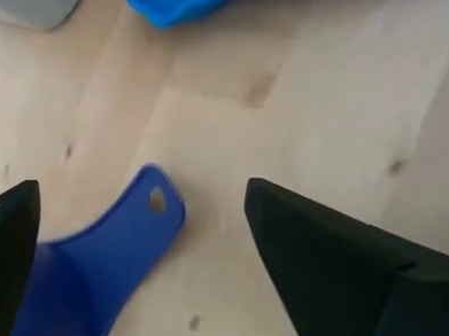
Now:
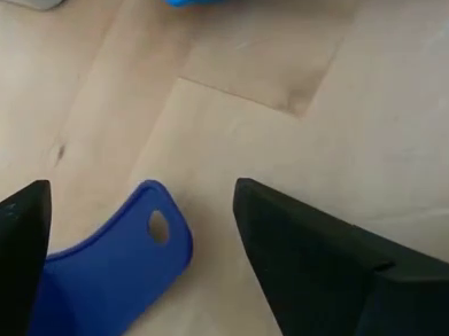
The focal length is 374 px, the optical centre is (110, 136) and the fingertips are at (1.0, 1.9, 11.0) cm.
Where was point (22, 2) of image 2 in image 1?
[22, 25]
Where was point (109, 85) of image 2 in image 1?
[107, 93]
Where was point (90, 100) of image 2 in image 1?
[91, 106]
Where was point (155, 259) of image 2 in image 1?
[154, 227]
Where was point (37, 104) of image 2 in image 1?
[43, 113]
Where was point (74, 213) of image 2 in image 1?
[83, 200]
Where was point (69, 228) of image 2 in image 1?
[80, 213]
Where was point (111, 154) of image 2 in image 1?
[113, 149]
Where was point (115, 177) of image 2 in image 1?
[117, 167]
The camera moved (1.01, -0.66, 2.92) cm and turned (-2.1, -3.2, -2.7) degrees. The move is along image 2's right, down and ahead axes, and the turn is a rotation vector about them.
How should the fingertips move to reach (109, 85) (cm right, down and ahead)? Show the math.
In image 1: (107, 93)
Lens distortion: small
With the camera's turn undone = (107, 93) rotated by (2.1, 3.2, 2.7) degrees = (130, 79)
Shift in x = 130 - 109 = 21 px
Pixels from centre = 130 - 110 = 20 px
Depth = (focal length × move right - pixels from centre × move ahead) / shift = (374 × 1.01 - 20 × 2.92) / 21 = (377.74 - 58.4) / 21 = 319.34 / 21 = 15.2 cm
Right of the camera = (x - centre x) × depth / focal length = (109 - 110) × 15.2 / 374 = 0.0 cm
Down from the camera = (y - centre y) × depth / focal length = (85 - 136) × 15.2 / 374 = -2.1 cm
Offset = (right, down, depth) - fingertips = (0.0, -2.1, 15.2) - (1.0, 1.9, 11.0) = (-1.0, -4.0, 4.2) cm
Between the fingers? no
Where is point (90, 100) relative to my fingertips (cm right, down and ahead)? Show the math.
In image 1: (91, 106)
Lens distortion: small
With the camera's turn undone = (91, 106) rotated by (2.1, 3.2, 2.7) degrees = (114, 92)
Shift in x = 114 - 90 = 24 px
Pixels from centre = 114 - 110 = 4 px
Depth = (focal length × move right - pixels from centre × move ahead) / shift = (374 × 1.01 - 4 × 2.92) / 24 = (377.74 - 11.68) / 24 = 366.06 / 24 = 15.3 cm
Right of the camera = (x - centre x) × depth / focal length = (90 - 110) × 15.3 / 374 = -0.8 cm
Down from the camera = (y - centre y) × depth / focal length = (100 - 136) × 15.3 / 374 = -1.5 cm
Offset = (right, down, depth) - fingertips = (-0.8, -1.5, 15.3) - (1.0, 1.9, 11.0) = (-1.8, -3.4, 4.3) cm
Between the fingers? no
